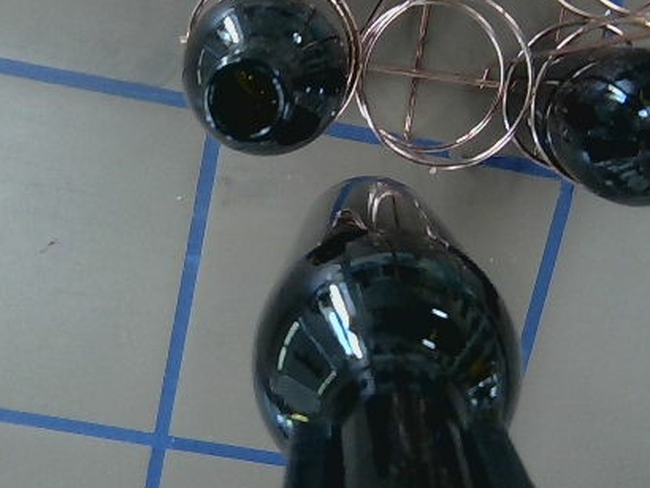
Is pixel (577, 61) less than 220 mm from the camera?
no

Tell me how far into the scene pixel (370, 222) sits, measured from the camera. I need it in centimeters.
approx. 26.4 cm

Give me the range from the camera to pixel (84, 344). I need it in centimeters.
approx. 51.5 cm

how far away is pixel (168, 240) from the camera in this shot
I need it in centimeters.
approx. 49.5 cm

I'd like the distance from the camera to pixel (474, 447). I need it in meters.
approx. 0.148 m

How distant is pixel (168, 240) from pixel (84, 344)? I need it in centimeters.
approx. 9.6 cm

